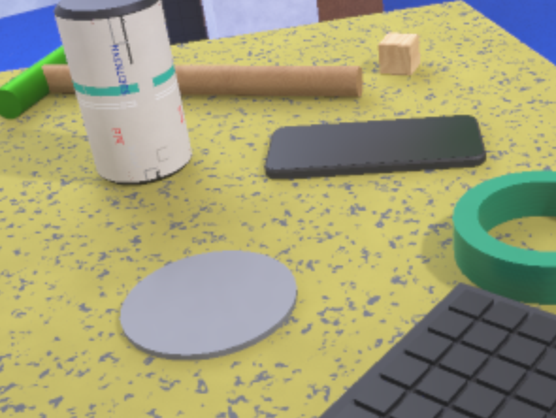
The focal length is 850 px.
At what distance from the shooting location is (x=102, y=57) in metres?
0.551

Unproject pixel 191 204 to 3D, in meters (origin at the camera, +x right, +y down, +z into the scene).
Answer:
(-0.055, -0.003, 0.566)

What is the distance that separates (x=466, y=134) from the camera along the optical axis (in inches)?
23.08

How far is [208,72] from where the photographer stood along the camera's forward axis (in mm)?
712

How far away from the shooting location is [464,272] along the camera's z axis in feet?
1.483

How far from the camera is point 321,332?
1.407 feet

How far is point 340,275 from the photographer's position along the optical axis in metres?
0.470

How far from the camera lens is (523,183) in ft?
1.591

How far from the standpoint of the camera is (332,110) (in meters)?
0.673

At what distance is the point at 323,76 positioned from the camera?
2.233 ft
